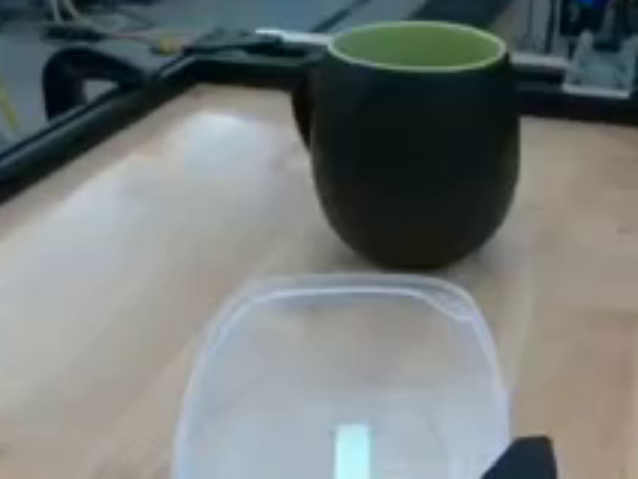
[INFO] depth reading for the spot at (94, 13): 398 cm
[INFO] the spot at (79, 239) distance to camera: 53 cm
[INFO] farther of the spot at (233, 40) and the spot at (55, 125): The spot at (233, 40)
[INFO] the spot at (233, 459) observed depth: 36 cm
